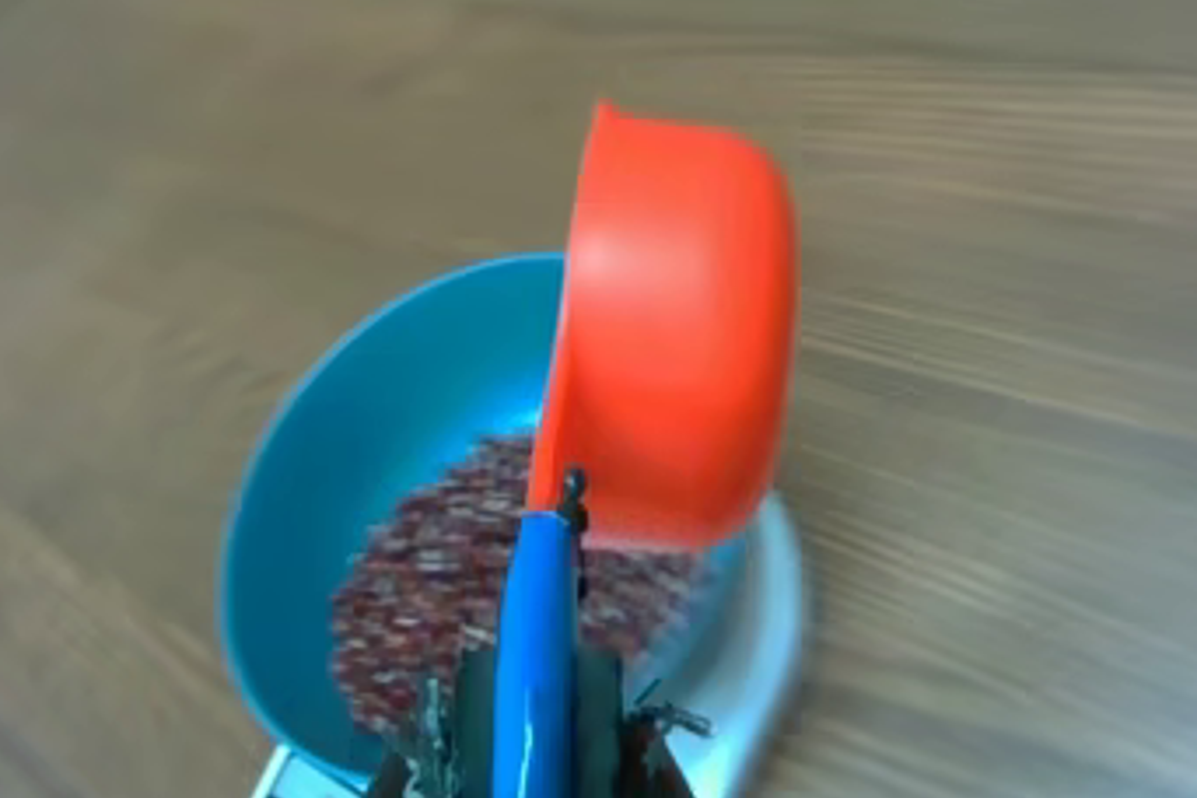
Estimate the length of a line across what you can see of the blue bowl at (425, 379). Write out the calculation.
Physical span ≈ 15.3 cm
Edges: (264, 721), (472, 266)
Apparent span = √((472 - 264)² + (721 - 266)²) = 500 px
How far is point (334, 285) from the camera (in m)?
0.569
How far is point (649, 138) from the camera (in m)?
0.153
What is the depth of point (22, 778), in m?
0.467
